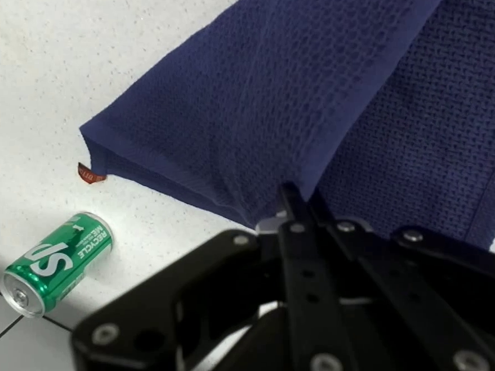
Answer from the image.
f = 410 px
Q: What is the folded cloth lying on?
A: The cloth is lying on a white speckled surface.
Q: Please work out how wide the green can at 59,265 is. (Unit: millimeters)
A: 55 millimeters
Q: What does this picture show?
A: A black gripper reaches toward a dark blue textured cloth on a white speckled surface, with a green drink can lying on its side nearby.
